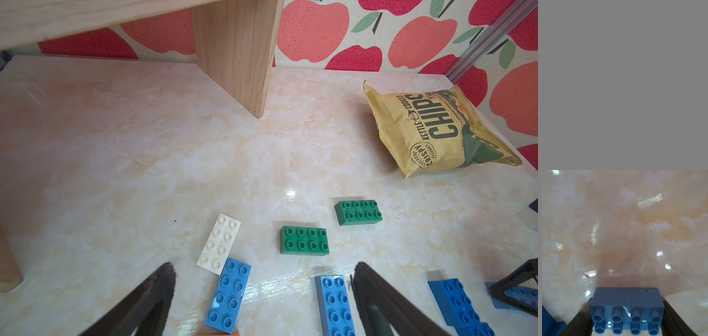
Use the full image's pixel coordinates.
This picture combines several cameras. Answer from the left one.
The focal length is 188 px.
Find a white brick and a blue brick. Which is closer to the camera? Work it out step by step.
White brick: pixel (219, 244), depth ≈ 23.7 cm
Blue brick: pixel (228, 295), depth ≈ 21.2 cm
Comparison: 21.2 < 23.7
Closer to the camera: blue brick
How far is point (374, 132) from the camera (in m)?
0.421
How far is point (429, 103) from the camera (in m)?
0.364
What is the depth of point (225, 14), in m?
0.299
